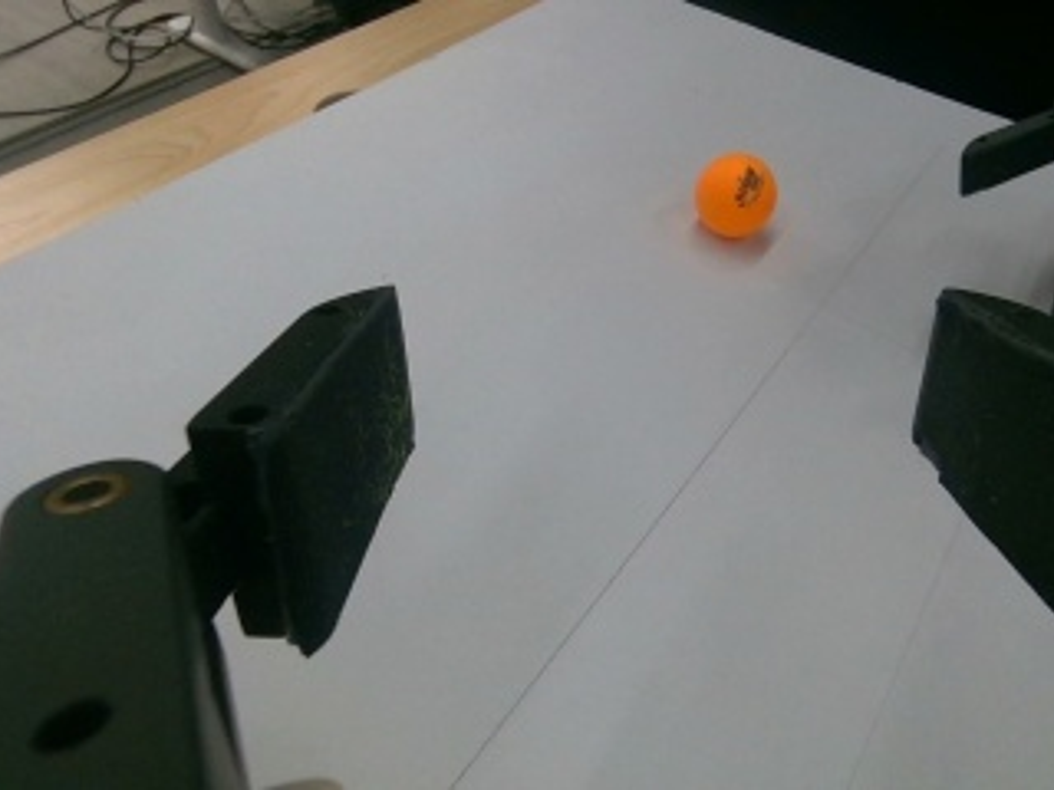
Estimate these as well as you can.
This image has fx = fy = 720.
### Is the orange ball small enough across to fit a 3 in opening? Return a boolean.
true

